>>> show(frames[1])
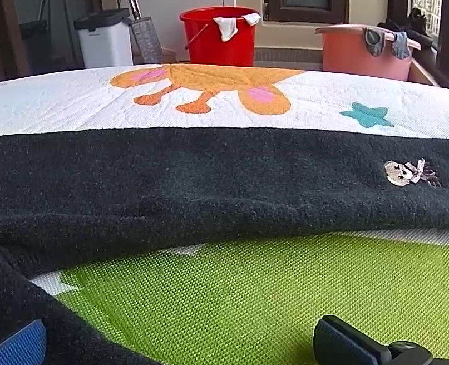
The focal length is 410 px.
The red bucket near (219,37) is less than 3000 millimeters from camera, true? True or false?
True

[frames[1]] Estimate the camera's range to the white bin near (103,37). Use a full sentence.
The white bin near (103,37) lies at roughly 1552 millimeters from the camera.

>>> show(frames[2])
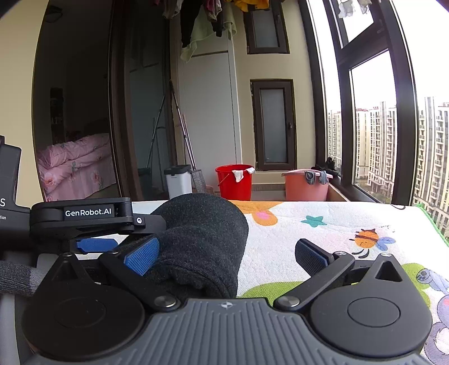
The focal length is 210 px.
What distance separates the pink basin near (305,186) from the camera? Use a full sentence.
In camera coordinates, the pink basin near (305,186) has a depth of 1442 millimeters.

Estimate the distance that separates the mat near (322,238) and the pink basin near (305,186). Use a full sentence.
The estimated distance from the pink basin near (305,186) to the mat near (322,238) is 1242 millimeters.

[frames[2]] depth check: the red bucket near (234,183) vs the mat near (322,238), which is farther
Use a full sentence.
Measured from the camera, the farther of the red bucket near (234,183) and the mat near (322,238) is the red bucket.

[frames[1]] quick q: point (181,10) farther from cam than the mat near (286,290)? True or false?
True

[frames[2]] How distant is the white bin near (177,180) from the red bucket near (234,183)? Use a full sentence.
Between the red bucket near (234,183) and the white bin near (177,180), the distance is 476 millimeters.

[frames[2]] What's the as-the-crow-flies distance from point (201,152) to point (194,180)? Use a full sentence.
The actual distance between point (201,152) and point (194,180) is close to 387 millimeters.

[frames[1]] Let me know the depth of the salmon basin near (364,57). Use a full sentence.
The distance between the lens and the salmon basin near (364,57) is 1371 millimeters.

